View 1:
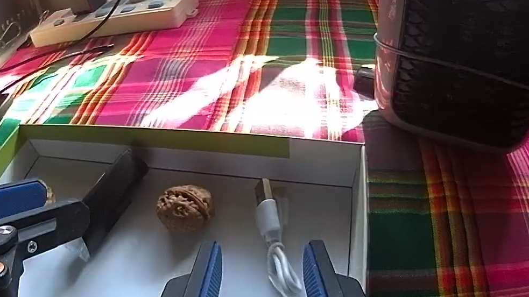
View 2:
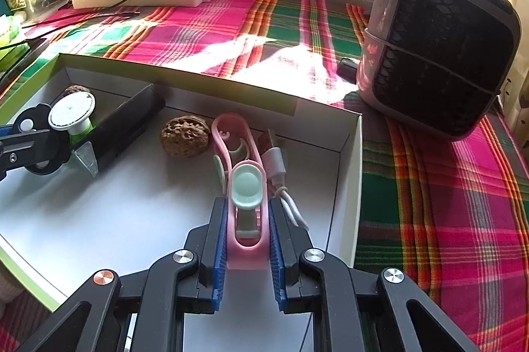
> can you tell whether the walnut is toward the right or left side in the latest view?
left
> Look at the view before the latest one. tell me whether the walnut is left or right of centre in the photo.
left
